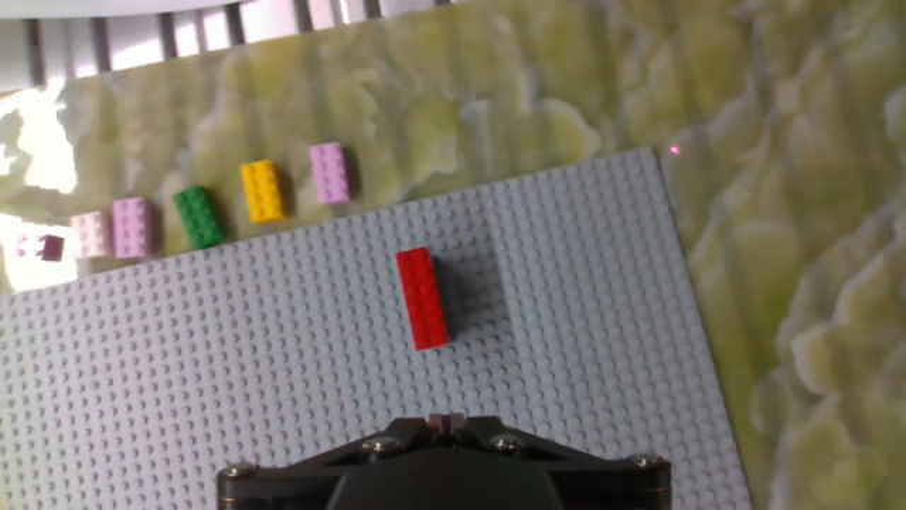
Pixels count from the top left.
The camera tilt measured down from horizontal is 82°.
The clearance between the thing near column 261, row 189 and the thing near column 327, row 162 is 19 millimetres.
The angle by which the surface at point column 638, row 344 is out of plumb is 90°.
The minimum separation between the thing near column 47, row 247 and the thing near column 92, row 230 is 13 millimetres.
